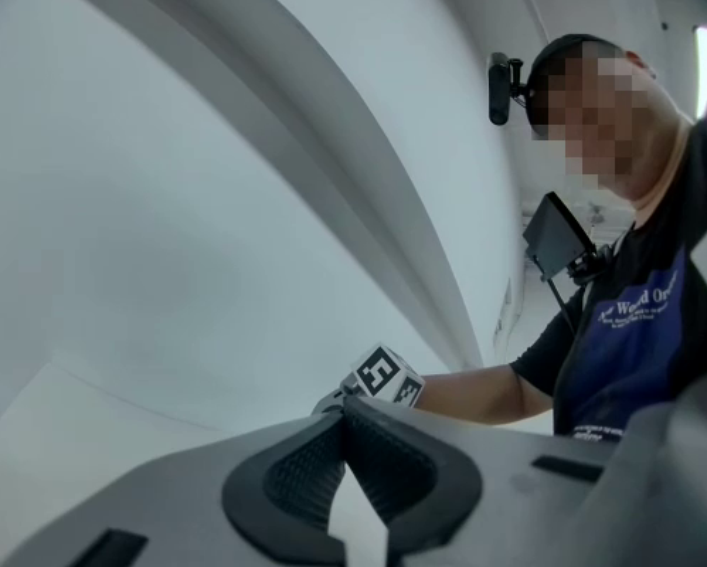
Operator: In the actual world, the surface at <498, 236> is how far from the surface at <445, 302>?
1. 1.634 metres 2. 0.385 metres 3. 0.623 metres 4. 1.009 metres
Robot: 3. 0.623 metres
Operator: Say which is nearer to the lens: the surface at <530, 213> or the surface at <354, 217>.
1. the surface at <354, 217> 2. the surface at <530, 213>
Robot: 1. the surface at <354, 217>
Operator: how far between the surface at <430, 169> and the surface at <323, 362>
1. 0.286 metres 2. 0.603 metres 3. 0.136 metres 4. 0.064 metres
Robot: 2. 0.603 metres
Operator: What is the depth value of the surface at <186, 296>?
1. 0.210 metres 2. 0.332 metres 3. 0.522 metres
Robot: 2. 0.332 metres
